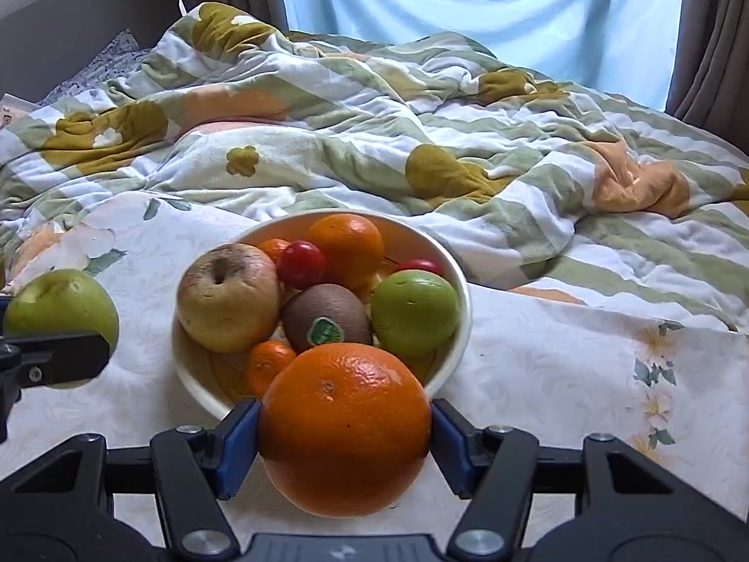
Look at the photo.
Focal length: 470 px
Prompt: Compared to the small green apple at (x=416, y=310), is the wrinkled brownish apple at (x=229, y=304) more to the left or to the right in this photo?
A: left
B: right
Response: A

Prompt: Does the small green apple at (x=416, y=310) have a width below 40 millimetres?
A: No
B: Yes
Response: A

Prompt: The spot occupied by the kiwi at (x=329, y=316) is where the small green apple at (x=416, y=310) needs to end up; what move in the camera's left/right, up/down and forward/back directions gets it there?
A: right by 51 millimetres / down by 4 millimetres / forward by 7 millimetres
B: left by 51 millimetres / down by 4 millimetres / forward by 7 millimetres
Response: B

